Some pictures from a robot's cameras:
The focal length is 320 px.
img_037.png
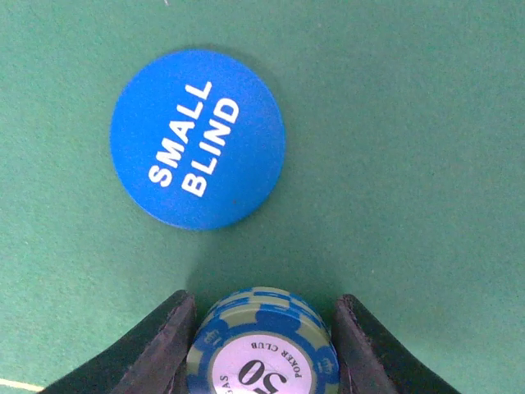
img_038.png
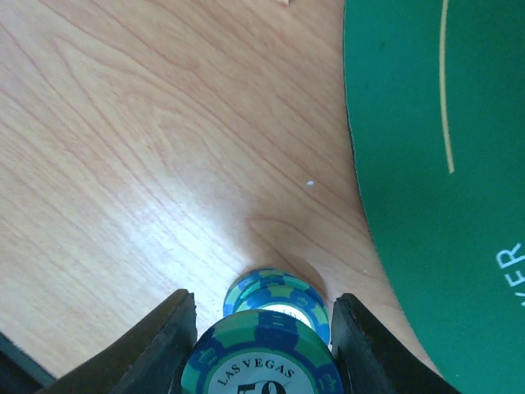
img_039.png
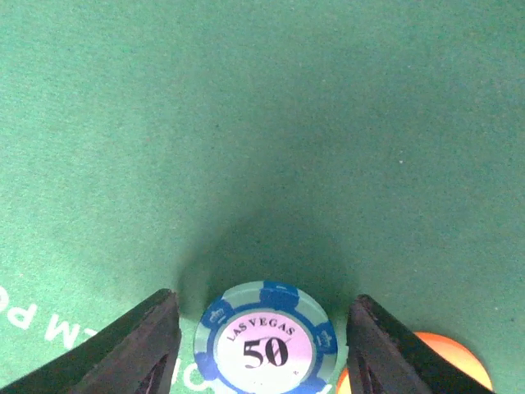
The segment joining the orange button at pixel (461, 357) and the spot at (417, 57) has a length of 8.9 centimeters.
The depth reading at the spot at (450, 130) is 8.3 centimeters.
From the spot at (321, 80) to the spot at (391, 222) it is 4.4 centimeters.
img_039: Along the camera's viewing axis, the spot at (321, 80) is 8.1 centimeters out.
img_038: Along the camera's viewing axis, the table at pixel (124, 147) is 13.6 centimeters out.
